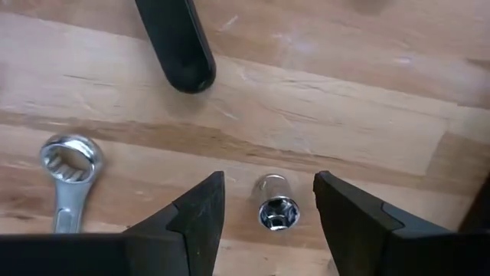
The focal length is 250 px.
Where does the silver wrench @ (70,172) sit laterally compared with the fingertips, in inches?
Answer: Left 3.5 in.
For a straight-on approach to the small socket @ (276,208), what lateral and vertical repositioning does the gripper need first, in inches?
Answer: Right 0.0 in, then down 0.4 in.
